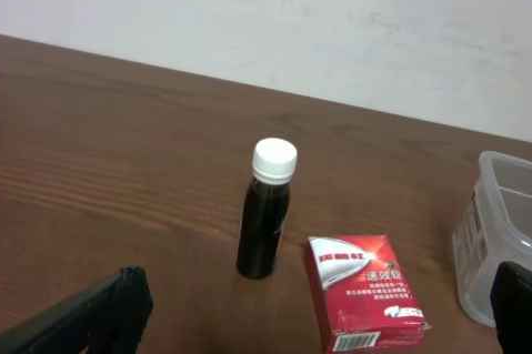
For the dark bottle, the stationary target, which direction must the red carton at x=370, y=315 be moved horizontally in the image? Left.
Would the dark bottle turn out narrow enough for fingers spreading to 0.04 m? Yes.
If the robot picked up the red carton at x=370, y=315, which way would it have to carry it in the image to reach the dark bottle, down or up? Up.
